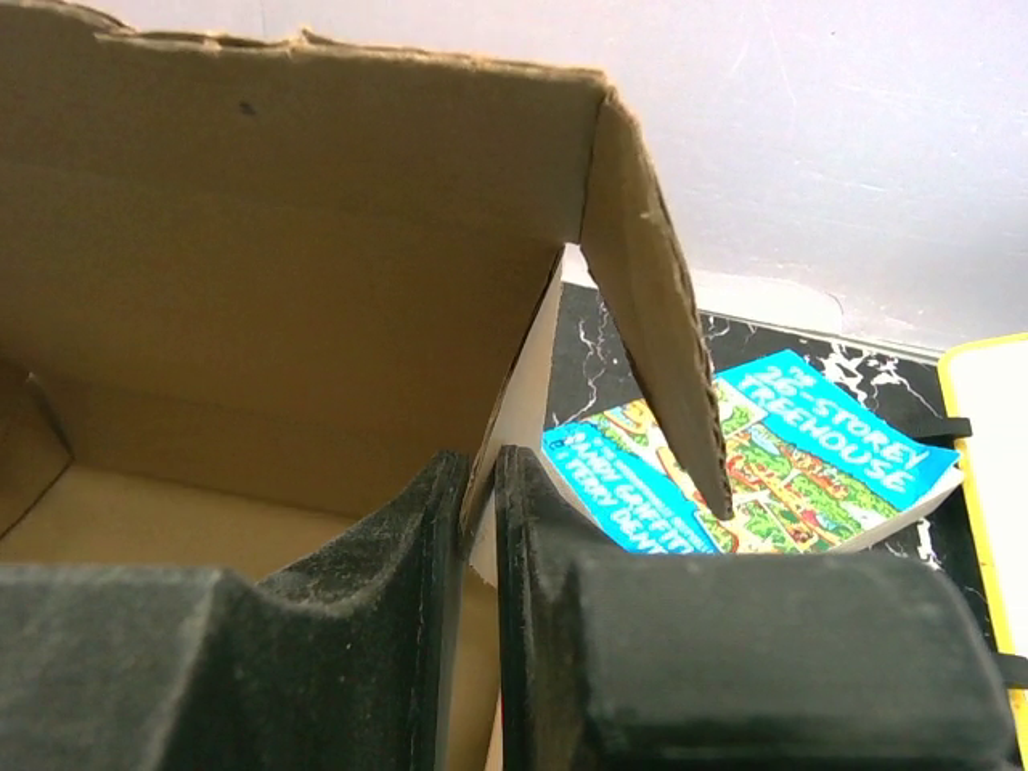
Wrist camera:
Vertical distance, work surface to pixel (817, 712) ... 0.248 metres.
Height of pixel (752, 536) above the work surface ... 0.028 metres.
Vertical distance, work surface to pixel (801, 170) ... 0.105 metres.
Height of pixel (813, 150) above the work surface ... 0.119 metres.
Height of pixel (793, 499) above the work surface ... 0.027 metres.
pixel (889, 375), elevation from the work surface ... 0.000 metres.
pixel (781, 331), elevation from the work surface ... 0.000 metres.
